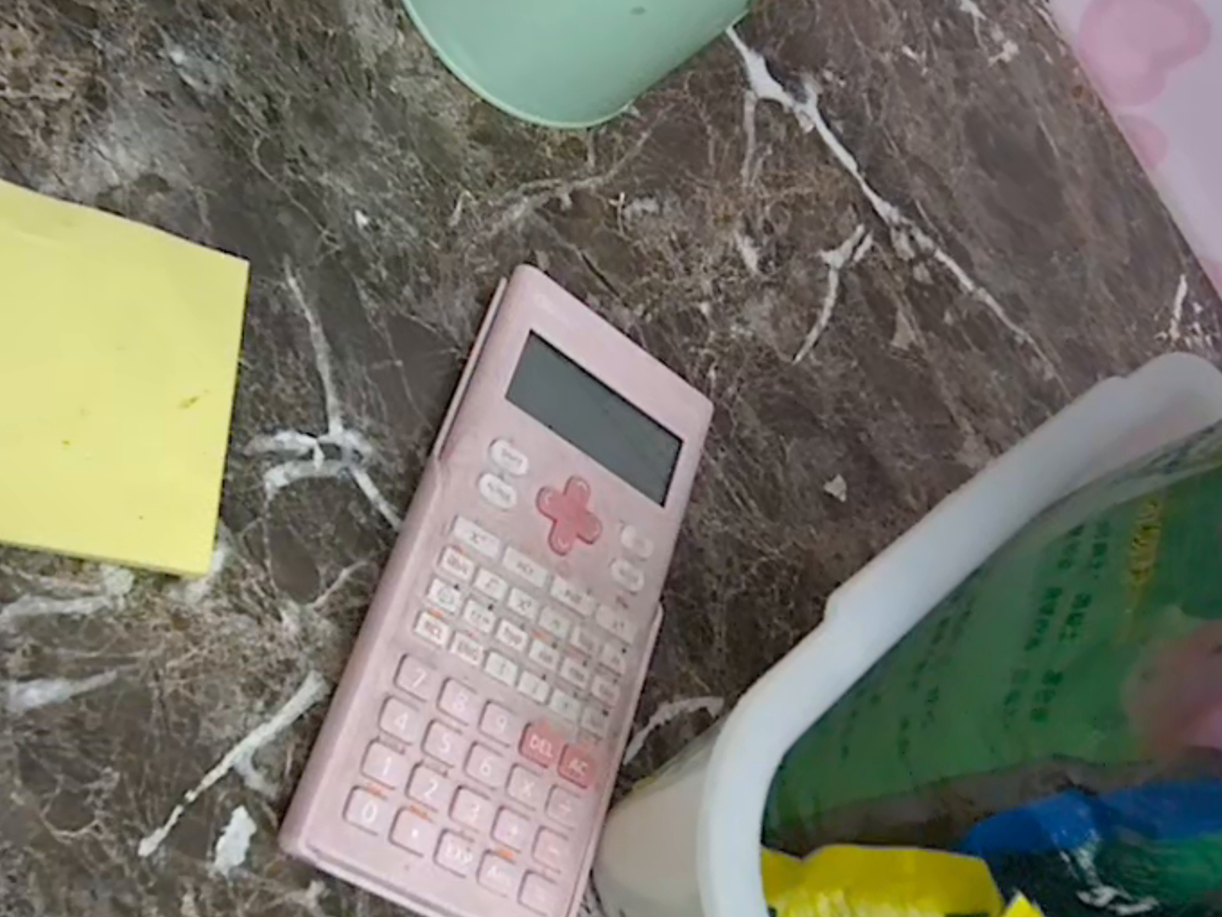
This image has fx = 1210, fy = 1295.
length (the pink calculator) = 15.8cm
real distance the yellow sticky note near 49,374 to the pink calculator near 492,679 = 12.5cm
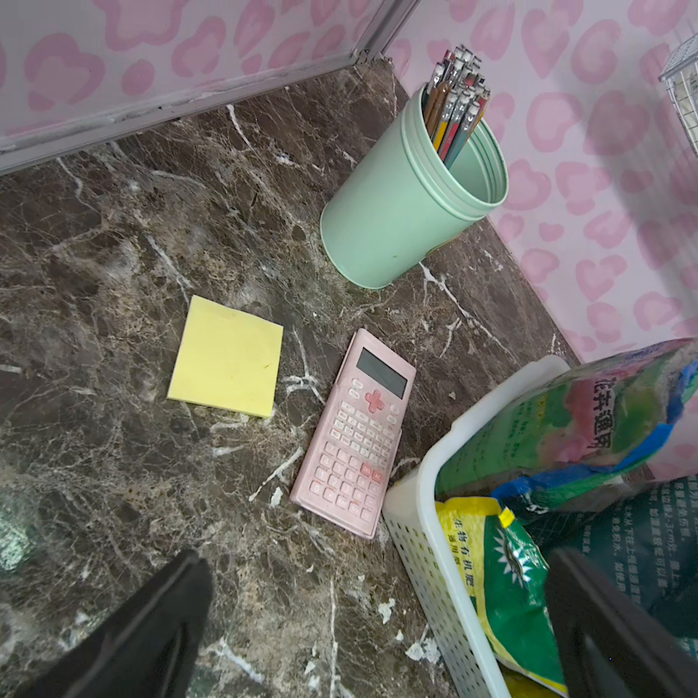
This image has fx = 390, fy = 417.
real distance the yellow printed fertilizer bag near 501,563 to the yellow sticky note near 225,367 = 23.6cm
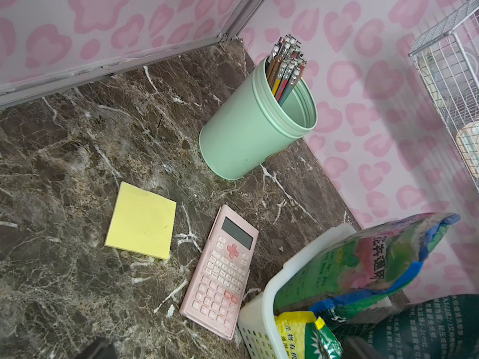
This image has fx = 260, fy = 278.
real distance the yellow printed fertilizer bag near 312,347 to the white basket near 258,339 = 6.8cm
